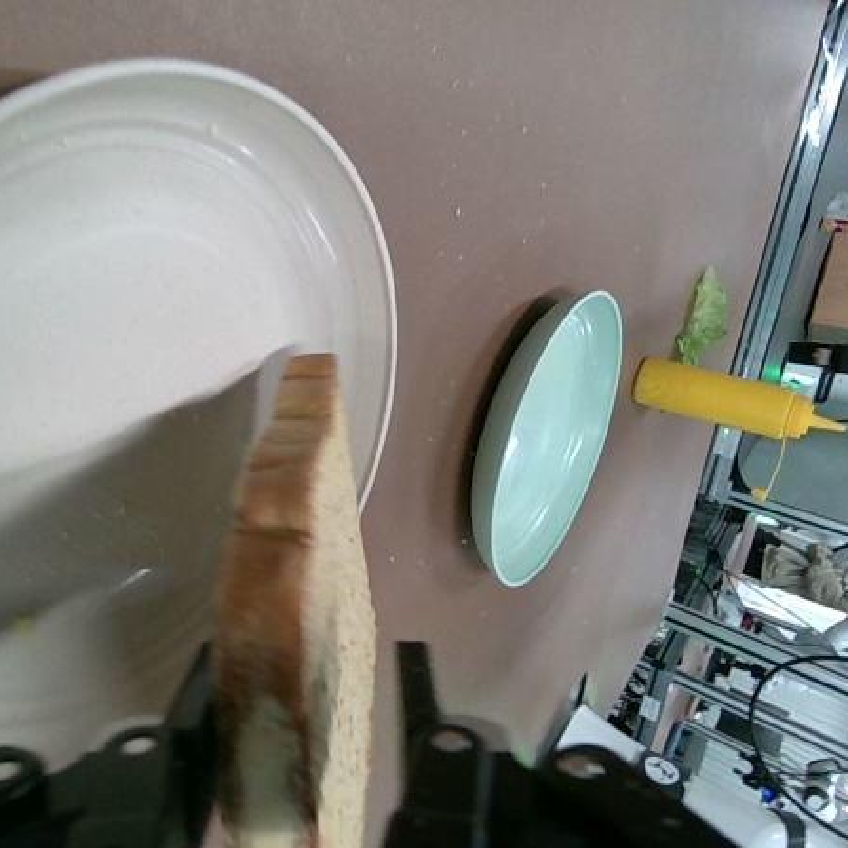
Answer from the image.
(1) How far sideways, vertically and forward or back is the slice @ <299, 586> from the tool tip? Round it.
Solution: To get to the slice @ <299, 586>: 0 cm left, 3 cm up and 3 cm back.
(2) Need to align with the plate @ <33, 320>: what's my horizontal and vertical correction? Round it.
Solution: Jog 7 cm left and 8 cm up.
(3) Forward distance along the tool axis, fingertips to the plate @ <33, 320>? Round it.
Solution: 2 cm in the pointing direction.
